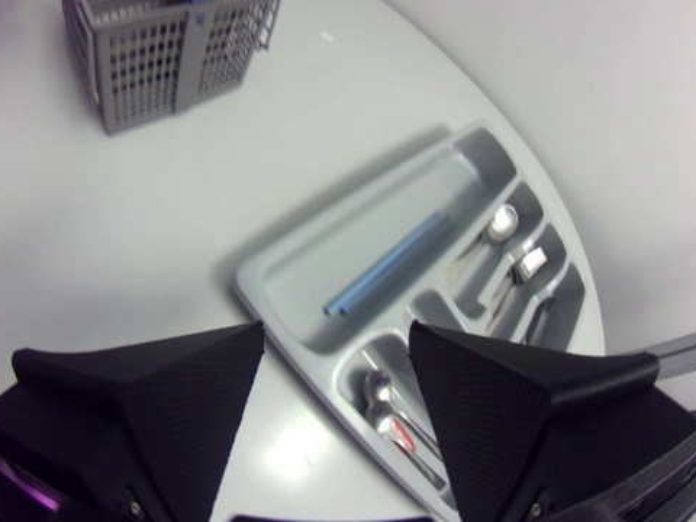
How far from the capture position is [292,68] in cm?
32.6

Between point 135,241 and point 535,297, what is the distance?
407 mm

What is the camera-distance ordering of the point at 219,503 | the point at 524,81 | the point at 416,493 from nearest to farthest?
1. the point at 219,503
2. the point at 416,493
3. the point at 524,81

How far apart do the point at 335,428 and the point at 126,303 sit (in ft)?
0.569

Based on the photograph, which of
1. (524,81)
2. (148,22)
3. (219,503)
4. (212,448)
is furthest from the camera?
(524,81)

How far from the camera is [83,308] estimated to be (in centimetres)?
16.8

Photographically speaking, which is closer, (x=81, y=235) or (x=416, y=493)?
(x=81, y=235)

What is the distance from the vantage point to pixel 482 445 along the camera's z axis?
6.3 cm

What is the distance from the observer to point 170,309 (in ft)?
0.652

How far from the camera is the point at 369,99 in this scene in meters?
0.364

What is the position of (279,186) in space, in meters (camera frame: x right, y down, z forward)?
(-0.058, -0.063, 0.270)

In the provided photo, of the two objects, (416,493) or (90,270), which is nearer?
(90,270)

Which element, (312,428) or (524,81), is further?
(524,81)

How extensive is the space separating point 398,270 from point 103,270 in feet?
0.781

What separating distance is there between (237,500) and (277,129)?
31.2 centimetres

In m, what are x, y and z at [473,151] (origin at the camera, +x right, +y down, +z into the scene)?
(0.165, -0.141, 0.392)

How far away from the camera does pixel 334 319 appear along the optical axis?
0.823ft

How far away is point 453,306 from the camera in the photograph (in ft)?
0.833

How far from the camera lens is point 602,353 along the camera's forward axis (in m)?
0.471

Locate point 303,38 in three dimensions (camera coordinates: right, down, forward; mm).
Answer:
(-57, -290, 357)

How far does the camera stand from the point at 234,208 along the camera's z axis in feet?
0.802

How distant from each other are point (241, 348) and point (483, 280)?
293 mm

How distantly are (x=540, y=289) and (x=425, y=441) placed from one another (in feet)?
0.749
